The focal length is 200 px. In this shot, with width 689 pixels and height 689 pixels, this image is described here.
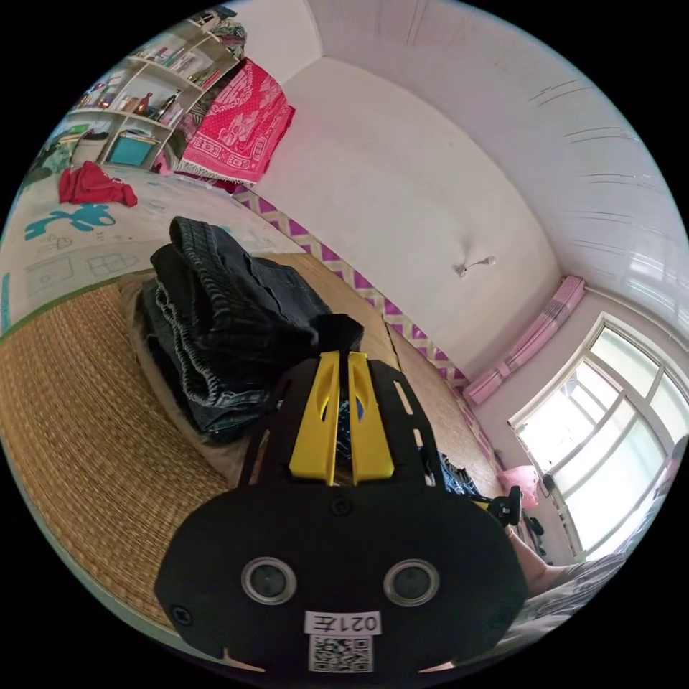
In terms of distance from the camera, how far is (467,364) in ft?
7.988

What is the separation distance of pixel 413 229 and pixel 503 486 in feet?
7.969

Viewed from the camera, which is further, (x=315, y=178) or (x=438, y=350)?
(x=438, y=350)

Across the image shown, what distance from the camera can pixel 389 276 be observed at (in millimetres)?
2017

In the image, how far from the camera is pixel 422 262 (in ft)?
6.287

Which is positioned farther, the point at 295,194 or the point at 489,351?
the point at 489,351

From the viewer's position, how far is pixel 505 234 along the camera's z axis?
1.635 meters

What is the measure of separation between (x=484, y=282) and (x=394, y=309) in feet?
3.761

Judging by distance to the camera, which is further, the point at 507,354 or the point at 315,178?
the point at 507,354

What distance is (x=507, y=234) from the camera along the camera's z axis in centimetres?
162.8

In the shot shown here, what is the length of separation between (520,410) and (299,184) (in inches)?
134.96

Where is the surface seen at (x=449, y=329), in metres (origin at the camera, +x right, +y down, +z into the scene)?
(1.248, -0.261, 2.245)

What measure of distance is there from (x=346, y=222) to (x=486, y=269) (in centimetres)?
163.7

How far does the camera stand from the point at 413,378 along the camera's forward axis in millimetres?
1302

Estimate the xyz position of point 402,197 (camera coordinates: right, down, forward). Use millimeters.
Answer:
(558, -1530, 1609)

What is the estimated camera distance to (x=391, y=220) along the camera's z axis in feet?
5.696

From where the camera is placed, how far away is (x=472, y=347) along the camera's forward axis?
2.321 metres

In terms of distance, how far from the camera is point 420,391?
47.96 inches

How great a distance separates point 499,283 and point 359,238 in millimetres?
1727

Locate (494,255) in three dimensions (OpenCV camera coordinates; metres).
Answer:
(1.677, -1.084, 1.773)

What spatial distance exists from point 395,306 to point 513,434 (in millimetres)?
1994
